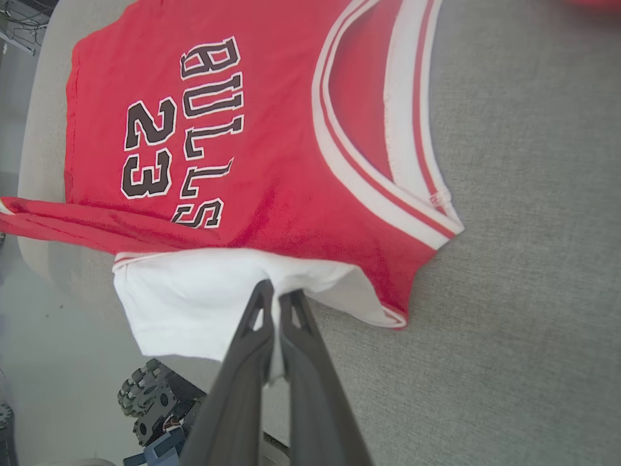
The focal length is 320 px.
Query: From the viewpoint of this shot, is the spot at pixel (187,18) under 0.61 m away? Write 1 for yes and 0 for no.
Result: 1
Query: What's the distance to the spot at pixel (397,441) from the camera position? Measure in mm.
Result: ~166 mm
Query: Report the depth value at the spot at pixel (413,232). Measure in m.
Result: ~0.166 m
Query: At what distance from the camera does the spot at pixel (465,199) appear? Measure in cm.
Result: ~15.7 cm
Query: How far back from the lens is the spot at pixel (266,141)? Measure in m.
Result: ~0.212 m
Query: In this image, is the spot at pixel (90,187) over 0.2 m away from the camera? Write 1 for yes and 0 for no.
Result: 1
